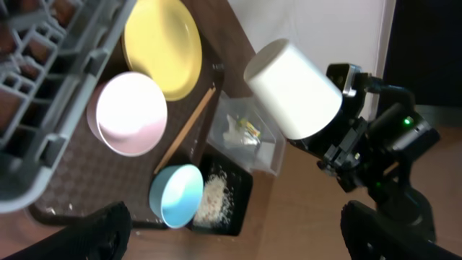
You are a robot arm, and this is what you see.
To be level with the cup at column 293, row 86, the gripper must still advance 14.8 cm.
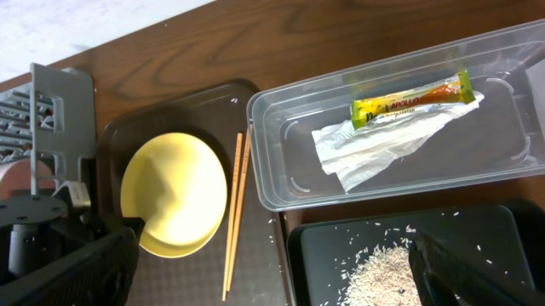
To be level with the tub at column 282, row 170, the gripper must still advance 27.0 cm.
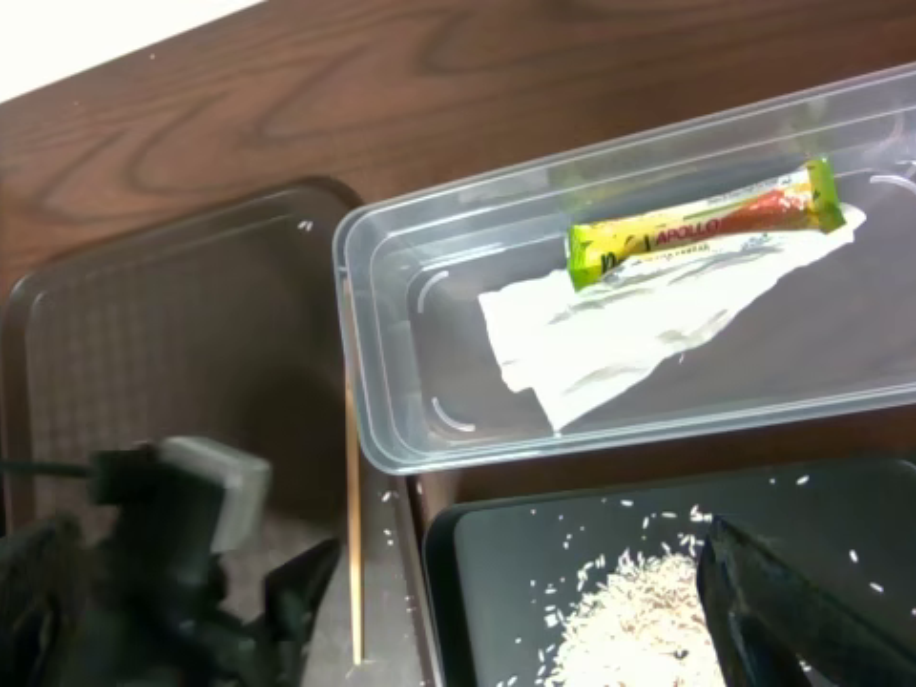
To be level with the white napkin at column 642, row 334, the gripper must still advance 23.9 cm.
